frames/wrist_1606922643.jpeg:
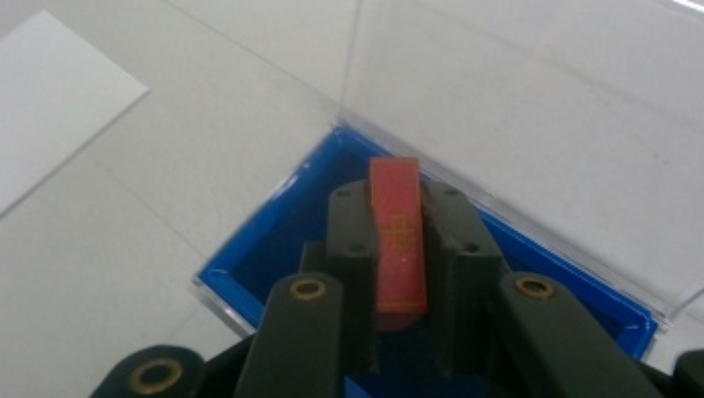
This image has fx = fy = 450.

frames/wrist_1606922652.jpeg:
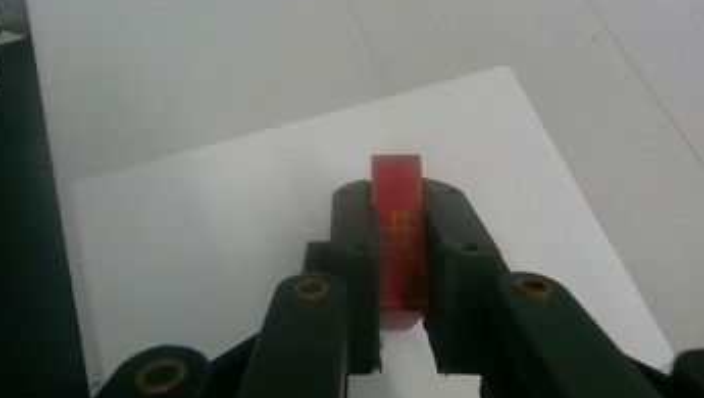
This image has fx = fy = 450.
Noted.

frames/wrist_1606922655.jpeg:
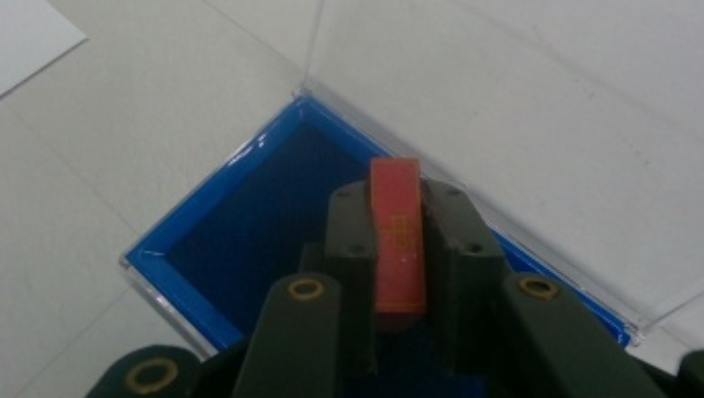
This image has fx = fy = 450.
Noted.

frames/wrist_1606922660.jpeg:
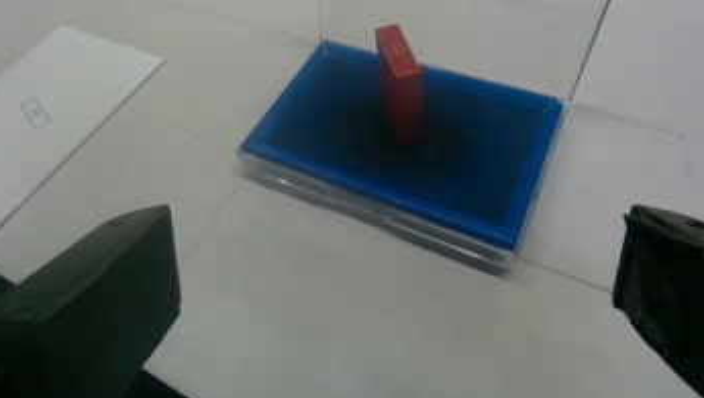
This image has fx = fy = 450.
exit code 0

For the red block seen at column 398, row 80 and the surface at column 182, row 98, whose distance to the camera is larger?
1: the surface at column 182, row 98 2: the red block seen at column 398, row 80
1
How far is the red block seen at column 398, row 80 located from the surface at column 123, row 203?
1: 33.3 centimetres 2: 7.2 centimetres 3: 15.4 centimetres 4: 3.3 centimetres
3
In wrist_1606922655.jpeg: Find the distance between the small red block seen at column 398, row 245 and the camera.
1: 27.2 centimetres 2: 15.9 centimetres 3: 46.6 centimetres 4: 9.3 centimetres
4
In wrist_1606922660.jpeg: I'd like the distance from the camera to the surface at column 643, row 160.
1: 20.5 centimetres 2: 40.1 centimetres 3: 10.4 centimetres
1
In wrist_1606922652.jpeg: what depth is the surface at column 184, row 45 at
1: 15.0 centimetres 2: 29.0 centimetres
1
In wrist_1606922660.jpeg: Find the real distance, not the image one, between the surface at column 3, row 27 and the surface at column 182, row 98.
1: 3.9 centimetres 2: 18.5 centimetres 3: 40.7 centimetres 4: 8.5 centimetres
2
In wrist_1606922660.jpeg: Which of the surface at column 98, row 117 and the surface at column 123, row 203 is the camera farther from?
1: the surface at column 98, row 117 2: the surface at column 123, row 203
1
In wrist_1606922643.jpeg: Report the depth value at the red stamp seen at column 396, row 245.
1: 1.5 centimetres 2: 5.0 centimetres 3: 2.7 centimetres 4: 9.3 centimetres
4
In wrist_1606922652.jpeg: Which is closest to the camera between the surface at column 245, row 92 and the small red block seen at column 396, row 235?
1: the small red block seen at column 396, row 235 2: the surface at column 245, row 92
1
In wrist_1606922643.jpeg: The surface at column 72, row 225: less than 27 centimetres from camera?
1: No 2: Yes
2
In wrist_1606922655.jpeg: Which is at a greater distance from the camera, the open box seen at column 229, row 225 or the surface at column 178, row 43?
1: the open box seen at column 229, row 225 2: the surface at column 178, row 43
2
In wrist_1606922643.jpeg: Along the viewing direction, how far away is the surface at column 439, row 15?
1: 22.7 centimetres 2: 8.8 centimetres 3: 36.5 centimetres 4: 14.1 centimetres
1
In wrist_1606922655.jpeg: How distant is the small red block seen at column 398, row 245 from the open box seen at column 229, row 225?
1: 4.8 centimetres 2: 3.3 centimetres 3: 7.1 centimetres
3
